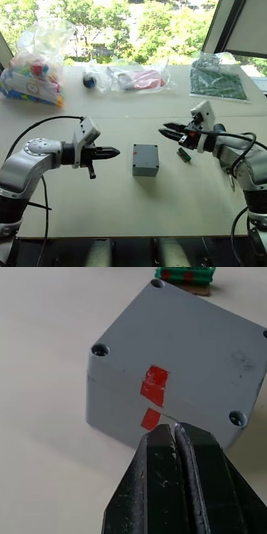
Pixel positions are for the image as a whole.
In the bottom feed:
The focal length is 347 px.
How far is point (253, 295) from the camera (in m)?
0.298
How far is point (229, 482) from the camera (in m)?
0.068
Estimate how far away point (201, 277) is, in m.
0.283
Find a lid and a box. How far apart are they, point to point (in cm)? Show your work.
Lid: pixel (196, 344), depth: about 17.3 cm
Box: pixel (148, 406), depth: about 16.5 cm
Offset in the image plane: about 3.9 cm
Depth offset = 17.3 - 16.5 = 0.8 cm
Straight-line distance = sqrt(offset in the image plane^2 + depth offset^2) = sqrt(3.9^2 + 0.8^2) = 4.0 cm
